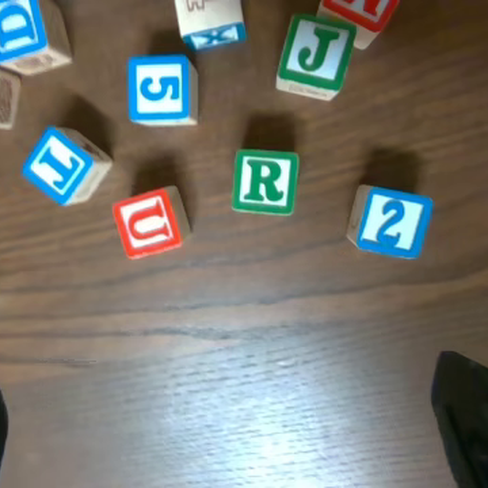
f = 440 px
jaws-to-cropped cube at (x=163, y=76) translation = 0.8 inches to the left / 2.2 inches up / 6.0 inches forward
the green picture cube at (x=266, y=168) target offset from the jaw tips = 1.2 inches to the right / 0.6 inches up / 5.3 inches forward
